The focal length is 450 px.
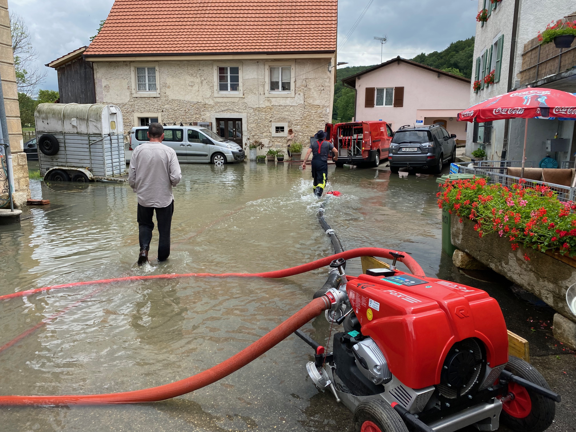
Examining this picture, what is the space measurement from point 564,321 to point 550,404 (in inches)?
58.4

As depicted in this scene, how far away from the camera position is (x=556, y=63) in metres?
11.3

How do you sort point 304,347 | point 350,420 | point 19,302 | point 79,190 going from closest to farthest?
point 350,420, point 304,347, point 19,302, point 79,190

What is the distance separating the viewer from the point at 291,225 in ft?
27.1

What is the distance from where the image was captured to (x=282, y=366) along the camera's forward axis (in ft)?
11.3

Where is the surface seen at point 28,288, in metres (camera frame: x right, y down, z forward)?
(-2.93, 0.81, 5.03)

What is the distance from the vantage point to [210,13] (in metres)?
26.2

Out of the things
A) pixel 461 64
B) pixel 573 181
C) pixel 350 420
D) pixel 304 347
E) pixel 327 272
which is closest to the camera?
pixel 350 420

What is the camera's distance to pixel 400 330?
2.22m

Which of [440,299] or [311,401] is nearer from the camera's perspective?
[440,299]

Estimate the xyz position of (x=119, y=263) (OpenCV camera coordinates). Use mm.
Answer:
(-2238, 634, 5922)

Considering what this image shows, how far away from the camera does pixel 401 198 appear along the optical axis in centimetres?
1172

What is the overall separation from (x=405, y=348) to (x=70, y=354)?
279 centimetres

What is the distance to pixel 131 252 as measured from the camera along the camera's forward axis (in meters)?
6.43

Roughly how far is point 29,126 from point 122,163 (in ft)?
120

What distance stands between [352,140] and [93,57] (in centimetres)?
1504

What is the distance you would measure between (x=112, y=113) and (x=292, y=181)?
6.38 metres

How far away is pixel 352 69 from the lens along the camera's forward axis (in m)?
79.3

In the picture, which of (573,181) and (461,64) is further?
(461,64)

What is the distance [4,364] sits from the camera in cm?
346

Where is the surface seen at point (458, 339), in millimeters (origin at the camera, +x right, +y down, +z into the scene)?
(853, 616, 2223)

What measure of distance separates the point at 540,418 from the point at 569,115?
5963mm
